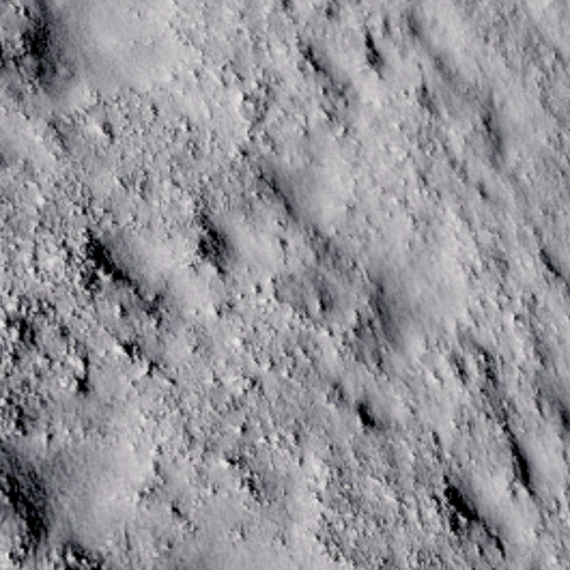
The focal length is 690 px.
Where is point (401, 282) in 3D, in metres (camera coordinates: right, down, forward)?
(1.38, -0.01, 8.07)

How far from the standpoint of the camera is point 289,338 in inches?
278

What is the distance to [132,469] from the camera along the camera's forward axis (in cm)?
582

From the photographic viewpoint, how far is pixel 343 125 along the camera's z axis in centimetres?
897

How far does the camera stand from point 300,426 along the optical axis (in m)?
6.56

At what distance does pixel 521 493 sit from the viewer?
7.13 m

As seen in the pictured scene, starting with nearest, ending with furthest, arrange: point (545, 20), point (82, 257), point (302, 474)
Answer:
point (302, 474) < point (82, 257) < point (545, 20)

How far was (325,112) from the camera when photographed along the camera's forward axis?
8953 mm

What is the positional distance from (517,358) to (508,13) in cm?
652

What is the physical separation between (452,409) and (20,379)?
4156mm

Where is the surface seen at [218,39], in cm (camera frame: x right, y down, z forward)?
(-64, -271, 879)

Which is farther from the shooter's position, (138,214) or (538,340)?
(538,340)

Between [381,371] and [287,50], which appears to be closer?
[381,371]

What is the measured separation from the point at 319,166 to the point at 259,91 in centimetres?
108

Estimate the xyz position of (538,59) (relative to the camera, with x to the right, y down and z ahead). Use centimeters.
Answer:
(428, -375, 1161)

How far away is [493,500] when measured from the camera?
6.93 metres

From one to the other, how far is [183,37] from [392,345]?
4108 mm

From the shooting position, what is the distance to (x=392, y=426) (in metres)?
6.95

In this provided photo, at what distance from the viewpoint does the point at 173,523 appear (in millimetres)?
5685

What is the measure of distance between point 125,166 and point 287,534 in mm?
3863

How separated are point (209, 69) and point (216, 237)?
7.20 feet

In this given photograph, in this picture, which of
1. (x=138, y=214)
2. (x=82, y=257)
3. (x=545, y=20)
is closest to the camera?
(x=82, y=257)

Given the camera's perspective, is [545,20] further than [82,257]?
Yes
